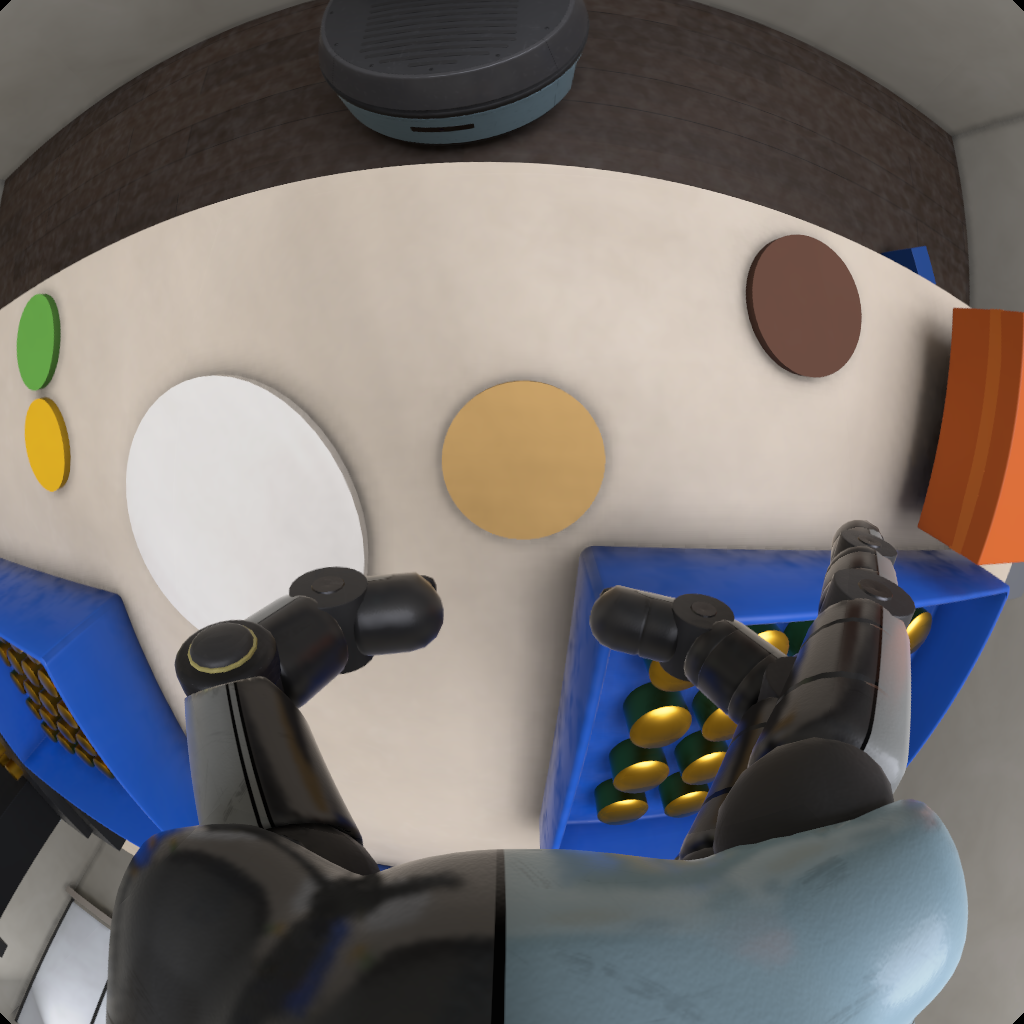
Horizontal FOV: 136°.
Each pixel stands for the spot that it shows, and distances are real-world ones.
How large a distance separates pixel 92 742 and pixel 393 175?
61.5 cm

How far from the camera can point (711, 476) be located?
0.297m

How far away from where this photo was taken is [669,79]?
2.231 ft

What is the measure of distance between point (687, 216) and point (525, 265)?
0.397 feet

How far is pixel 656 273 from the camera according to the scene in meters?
0.247

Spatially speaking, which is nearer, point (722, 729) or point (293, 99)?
point (722, 729)

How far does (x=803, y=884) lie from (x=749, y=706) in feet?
0.278

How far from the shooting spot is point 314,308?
0.257 m

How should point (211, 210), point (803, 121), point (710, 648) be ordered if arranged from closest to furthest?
point (710, 648) → point (211, 210) → point (803, 121)

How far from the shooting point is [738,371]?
269 millimetres

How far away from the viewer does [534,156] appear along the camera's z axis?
79.6 cm

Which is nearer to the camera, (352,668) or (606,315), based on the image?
(352,668)

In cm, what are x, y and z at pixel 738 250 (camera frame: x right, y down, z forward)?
(16.0, -18.5, 23.7)

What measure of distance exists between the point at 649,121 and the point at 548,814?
1.397 metres

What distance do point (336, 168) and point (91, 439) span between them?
954 mm

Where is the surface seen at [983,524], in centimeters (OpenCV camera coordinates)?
(36.3, 1.0, 18.8)

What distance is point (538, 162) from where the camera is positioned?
0.802m

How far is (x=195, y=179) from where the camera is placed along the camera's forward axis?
0.760 m

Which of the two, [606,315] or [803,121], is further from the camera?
[803,121]

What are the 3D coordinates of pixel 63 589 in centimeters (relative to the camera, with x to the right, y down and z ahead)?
(-56.4, 9.8, 32.5)

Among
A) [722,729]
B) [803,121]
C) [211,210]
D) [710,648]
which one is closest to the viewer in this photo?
[710,648]

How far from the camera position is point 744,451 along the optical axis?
0.949 feet

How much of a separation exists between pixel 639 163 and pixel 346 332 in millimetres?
1006
